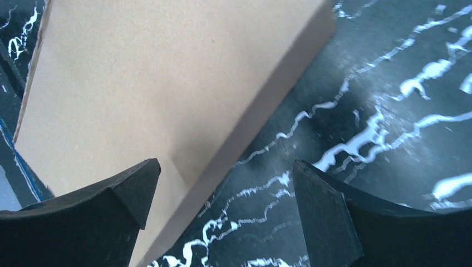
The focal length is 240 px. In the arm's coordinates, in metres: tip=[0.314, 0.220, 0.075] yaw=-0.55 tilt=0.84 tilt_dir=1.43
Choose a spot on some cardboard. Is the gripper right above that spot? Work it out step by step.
Cardboard: at (164, 76)
Where the gripper would land: (255, 148)
Offset right in the image ≈ -0.041 m
Offset up in the image ≈ 0.056 m
Image right, in the arm's axes = (cos(yaw), sin(yaw)) = (cos(-0.55), sin(-0.55)) = (0.853, -0.523)
Image up, in the arm's axes = (-sin(yaw), cos(yaw)) = (0.523, 0.853)
Move = offset right × image right + offset up × image up = -0.041 × (0.853, -0.523) + 0.056 × (0.523, 0.853) = (-0.006, 0.069) m
Goal = tip + move = (0.314, 0.220) + (-0.006, 0.069) = (0.308, 0.289) m
Distance to move = √((-0.006)² + 0.069²) = 0.069 m
Lined up (within 0.02 m)? 0.069 ≥ 0.02, so no
